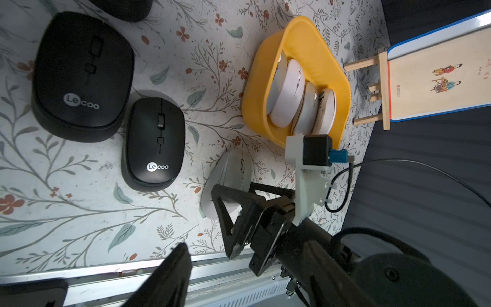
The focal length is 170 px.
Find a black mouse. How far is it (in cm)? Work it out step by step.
Position in the image: (152, 158)
Opposite edges: (147, 191), (161, 98)
Size in the image = sqrt((161 - 147)**2 + (191 - 98)**2) = 94 px
Actual size ~ 9.3 cm
Depth = focal length * actual size / size in the image = 170 * 9.3 / 94 = 16.8 cm
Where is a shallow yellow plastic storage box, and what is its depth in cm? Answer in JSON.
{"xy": [299, 40], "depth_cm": 26.0}
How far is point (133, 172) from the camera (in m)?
0.17
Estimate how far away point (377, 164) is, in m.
0.68
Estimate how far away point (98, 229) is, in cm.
18.0
